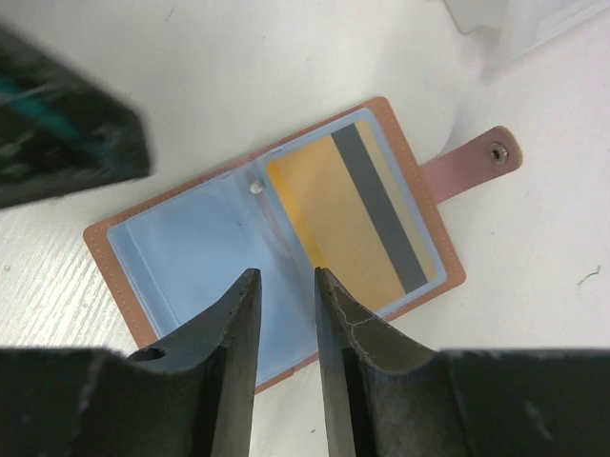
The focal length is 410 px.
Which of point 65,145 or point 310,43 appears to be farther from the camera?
point 310,43

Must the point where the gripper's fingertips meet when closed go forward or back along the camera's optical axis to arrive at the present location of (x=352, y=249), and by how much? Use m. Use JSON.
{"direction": "forward", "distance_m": 0.046}

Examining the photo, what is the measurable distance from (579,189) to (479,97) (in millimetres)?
76

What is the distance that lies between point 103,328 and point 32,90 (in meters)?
0.150

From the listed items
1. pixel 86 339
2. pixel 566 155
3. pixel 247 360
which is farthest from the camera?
pixel 566 155

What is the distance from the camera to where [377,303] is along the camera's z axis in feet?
0.651

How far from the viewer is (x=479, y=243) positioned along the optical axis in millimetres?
219

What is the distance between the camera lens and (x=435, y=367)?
0.113ft

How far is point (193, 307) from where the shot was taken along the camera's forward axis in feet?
0.619

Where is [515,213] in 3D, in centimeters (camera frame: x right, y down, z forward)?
(11.2, -0.8, 22.2)

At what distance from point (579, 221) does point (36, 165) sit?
25.3cm

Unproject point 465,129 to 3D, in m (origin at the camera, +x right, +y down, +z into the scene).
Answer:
(0.084, -0.052, 0.218)

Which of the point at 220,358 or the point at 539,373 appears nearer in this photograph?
the point at 539,373

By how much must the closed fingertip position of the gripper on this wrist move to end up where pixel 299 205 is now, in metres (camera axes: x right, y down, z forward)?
(0.004, -0.028, 0.042)

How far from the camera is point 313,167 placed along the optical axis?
0.193 metres

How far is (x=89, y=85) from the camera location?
6.8cm

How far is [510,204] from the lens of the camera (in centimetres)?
22.2

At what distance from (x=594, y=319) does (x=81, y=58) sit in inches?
11.63

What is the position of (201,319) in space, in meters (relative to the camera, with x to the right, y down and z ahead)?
(-0.024, 0.021, 0.095)

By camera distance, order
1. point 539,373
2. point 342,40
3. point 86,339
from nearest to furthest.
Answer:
point 539,373
point 86,339
point 342,40

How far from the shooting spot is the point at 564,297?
0.227m

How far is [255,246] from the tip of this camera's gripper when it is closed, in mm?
51

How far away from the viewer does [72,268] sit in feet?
0.607

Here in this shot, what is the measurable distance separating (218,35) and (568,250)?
0.215 meters

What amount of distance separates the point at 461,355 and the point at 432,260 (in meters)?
0.183

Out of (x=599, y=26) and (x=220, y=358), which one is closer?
(x=220, y=358)

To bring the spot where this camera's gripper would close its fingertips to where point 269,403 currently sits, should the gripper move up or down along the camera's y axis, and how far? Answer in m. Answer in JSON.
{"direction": "down", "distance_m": 0.068}
